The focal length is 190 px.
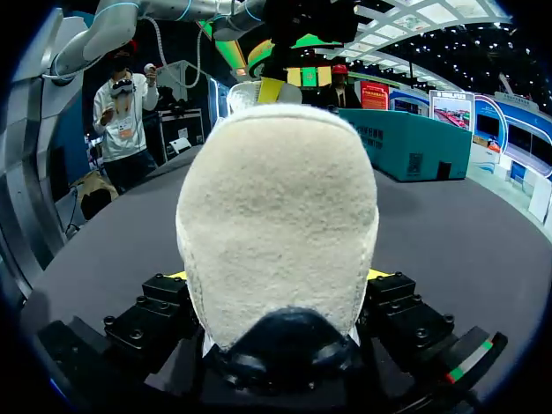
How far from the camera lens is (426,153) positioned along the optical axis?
283mm

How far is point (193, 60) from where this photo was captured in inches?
145.47

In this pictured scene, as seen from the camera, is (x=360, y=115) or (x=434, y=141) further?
(x=360, y=115)

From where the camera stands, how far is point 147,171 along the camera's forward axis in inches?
42.27

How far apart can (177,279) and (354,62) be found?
7541 millimetres

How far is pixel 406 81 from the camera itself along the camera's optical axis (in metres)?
4.506

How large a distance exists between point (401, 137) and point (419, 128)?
0.046 metres

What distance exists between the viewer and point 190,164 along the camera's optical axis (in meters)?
0.503

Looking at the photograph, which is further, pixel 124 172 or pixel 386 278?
pixel 124 172

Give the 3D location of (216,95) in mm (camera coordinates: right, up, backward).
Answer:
(-1967, 3616, -5103)

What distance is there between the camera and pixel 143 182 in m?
0.388

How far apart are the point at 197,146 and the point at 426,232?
0.883m

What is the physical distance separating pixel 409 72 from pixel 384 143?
25.636 ft

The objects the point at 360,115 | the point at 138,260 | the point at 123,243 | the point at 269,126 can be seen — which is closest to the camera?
the point at 269,126

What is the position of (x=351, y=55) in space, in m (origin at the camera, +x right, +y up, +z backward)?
(2.675, 5.355, -4.620)

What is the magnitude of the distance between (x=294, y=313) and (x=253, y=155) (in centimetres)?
5.0

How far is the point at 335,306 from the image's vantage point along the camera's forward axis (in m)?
0.056

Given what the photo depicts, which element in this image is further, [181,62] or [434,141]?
[181,62]

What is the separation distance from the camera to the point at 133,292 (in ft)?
0.396

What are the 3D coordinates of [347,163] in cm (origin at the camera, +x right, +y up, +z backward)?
(2.2, 1.3, -5.3)

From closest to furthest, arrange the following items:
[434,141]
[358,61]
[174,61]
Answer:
[434,141] → [174,61] → [358,61]

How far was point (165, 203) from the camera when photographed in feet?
0.921

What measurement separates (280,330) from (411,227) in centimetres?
21.2
